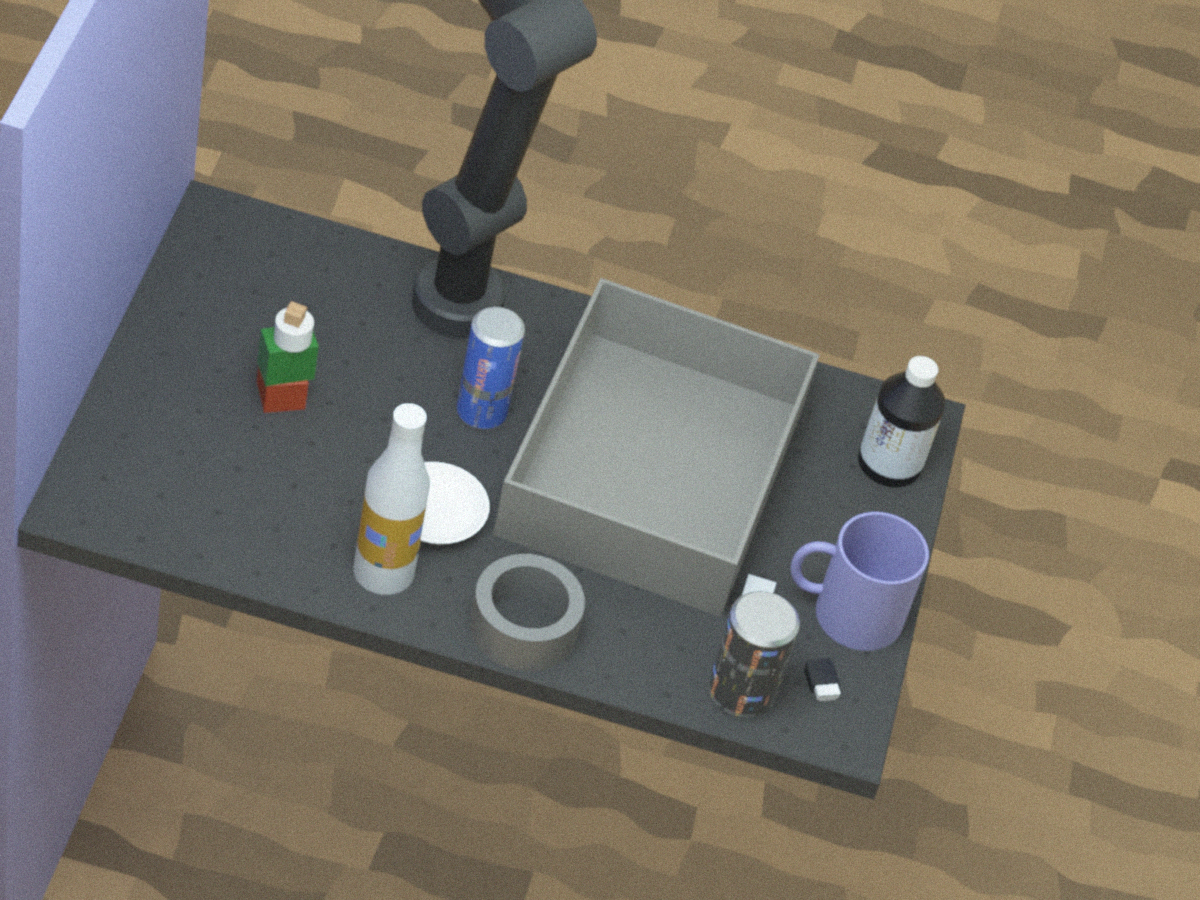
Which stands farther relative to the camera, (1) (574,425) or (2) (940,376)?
(2) (940,376)

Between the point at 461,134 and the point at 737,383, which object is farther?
the point at 461,134

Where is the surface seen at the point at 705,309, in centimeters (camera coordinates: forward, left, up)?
(451.5, -15.4, 20.5)

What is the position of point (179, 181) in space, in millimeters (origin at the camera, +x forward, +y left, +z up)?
(3279, 445, 284)

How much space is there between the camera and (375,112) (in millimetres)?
4675

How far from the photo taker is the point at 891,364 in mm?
4501

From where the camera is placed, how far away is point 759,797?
396.4 centimetres

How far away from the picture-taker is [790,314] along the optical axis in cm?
453.5

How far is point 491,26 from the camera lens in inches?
115.27

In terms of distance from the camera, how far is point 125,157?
2.99 metres

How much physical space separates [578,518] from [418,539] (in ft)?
0.53

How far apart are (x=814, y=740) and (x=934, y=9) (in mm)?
2313

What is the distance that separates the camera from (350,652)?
401.2 centimetres

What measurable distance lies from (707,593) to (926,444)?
0.30 meters

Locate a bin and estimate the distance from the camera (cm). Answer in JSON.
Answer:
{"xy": [656, 446], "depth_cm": 318.8}

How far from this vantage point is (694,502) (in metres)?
3.15

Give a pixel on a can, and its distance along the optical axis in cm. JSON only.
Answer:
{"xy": [490, 367], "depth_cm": 309.4}

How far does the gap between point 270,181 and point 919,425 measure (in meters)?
1.67

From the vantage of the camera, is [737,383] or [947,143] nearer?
[737,383]
